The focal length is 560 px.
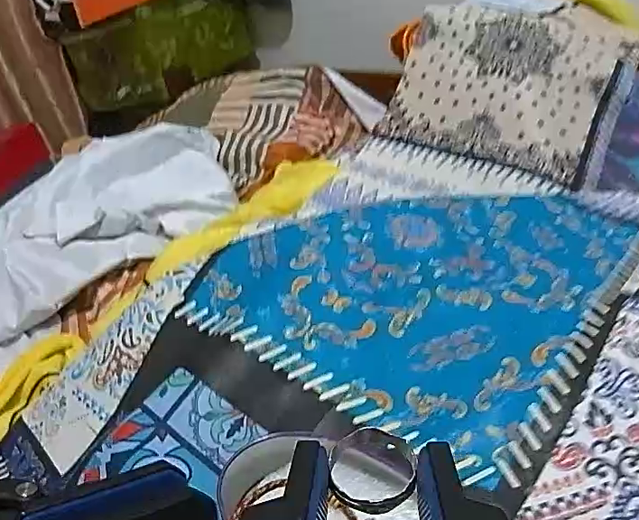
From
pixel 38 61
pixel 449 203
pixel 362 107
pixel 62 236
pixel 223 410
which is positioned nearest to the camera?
pixel 223 410

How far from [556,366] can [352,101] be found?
31.12 inches

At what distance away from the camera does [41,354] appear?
56.3 cm

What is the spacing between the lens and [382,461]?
20.7 centimetres

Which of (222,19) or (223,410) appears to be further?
(222,19)

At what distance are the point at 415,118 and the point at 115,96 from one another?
127.6cm

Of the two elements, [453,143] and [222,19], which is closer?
[453,143]

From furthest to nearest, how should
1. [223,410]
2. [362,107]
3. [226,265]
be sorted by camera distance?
1. [362,107]
2. [226,265]
3. [223,410]

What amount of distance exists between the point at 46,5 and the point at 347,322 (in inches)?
65.21

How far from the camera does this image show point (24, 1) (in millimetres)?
1453

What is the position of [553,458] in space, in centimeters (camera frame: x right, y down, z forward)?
(10.1, 8.4, 21.4)

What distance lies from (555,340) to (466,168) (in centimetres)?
29.2

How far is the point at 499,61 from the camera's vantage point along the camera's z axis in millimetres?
532

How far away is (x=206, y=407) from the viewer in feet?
0.87

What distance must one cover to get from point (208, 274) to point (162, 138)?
2.202ft

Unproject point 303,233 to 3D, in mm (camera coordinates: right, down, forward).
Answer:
(-10, -16, 339)

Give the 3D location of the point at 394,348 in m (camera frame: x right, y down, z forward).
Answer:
(0.038, 0.045, 0.280)

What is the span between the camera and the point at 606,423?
21.8cm

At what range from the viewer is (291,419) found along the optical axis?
0.832ft

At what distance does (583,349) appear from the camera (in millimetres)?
248

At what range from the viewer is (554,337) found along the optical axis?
0.26 metres

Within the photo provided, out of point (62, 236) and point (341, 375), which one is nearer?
point (341, 375)

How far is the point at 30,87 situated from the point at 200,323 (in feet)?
5.31
